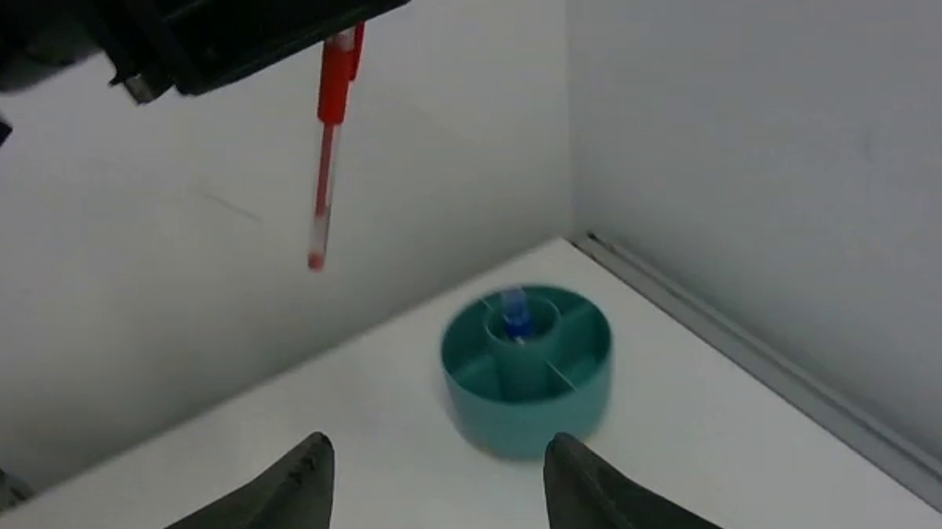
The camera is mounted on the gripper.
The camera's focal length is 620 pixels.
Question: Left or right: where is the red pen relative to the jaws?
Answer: left

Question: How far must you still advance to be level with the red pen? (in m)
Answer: 0.131 m

